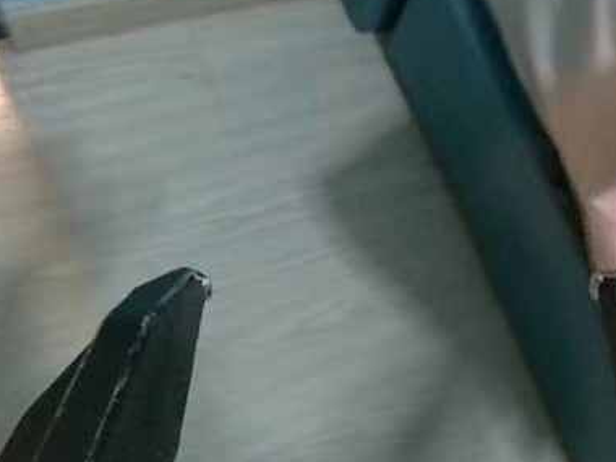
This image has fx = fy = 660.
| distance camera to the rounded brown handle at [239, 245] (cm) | Not visible |
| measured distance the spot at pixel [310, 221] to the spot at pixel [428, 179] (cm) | 17.9 |
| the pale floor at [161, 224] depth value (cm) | 81.2 |
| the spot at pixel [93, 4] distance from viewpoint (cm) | 85.1 |
